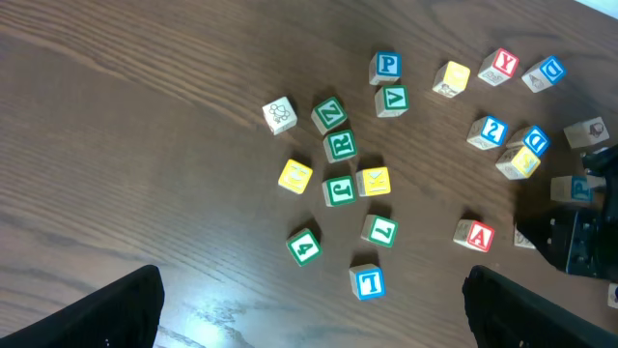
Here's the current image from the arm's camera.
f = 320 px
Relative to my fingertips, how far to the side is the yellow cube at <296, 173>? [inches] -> Measured left/right from the fingertips, the yellow cube at <296, 173> sits 0.6 inches left.
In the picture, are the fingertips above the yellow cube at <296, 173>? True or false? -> False.
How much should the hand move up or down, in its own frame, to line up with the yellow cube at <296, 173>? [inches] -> The up/down offset of the yellow cube at <296, 173> from the tool axis, in the tool frame, is 3.2 inches down.
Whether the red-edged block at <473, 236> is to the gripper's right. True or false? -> True
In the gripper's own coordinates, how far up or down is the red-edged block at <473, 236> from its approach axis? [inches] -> The gripper's vertical error to the red-edged block at <473, 236>, expressed in its own frame, is 6.1 inches down.
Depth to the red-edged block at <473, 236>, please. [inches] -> The red-edged block at <473, 236> is at a depth of 14.5 inches.
